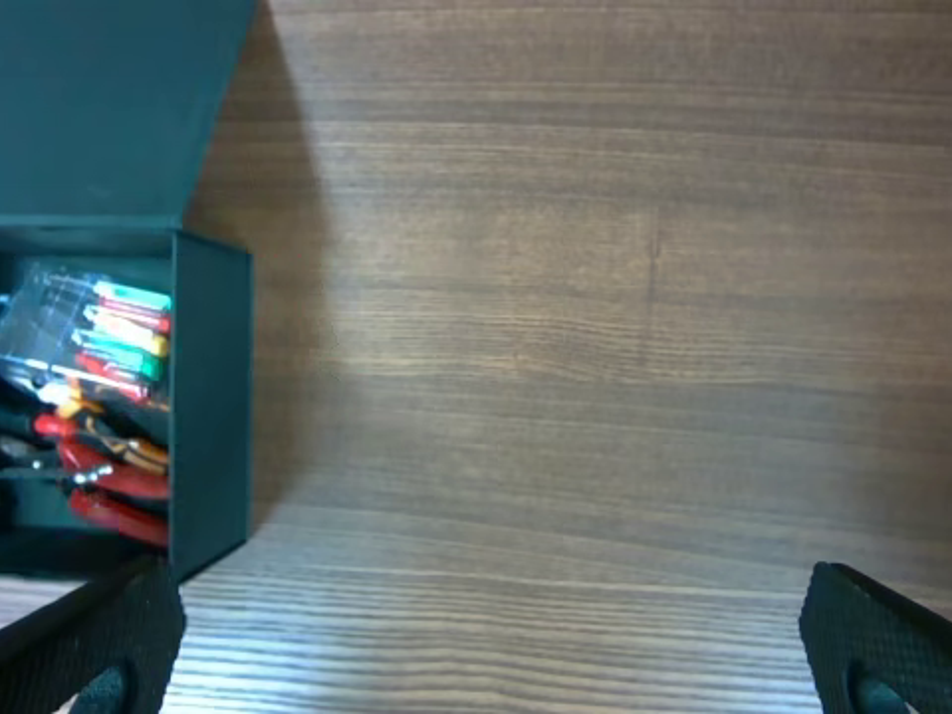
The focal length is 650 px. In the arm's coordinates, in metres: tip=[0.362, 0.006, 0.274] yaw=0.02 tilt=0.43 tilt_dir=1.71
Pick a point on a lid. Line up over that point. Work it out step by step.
Lid: pixel (44, 125)
Going straight down, the gripper lands at: (521, 412)
Offset right in the image ~ -0.260 m
Offset up in the image ~ 0.157 m
Image right, in the arm's axes = (cos(yaw), sin(yaw)) = (cos(0.02), sin(0.02)) = (1.000, 0.020)
Image up, in the arm's axes = (-sin(yaw), cos(yaw)) = (-0.020, 1.000)
Move = offset right * image right + offset up * image up = -0.260 * (1.000, 0.020) + 0.157 * (-0.020, 1.000) = (-0.263, 0.152) m
Goal = tip + move = (0.362, 0.006) + (-0.263, 0.152) = (0.099, 0.158) m
Distance to move = sqrt((-0.263)**2 + 0.152**2) = 0.304 m
Already lined up (within 0.02 m)? 0.304 >= 0.02, so no
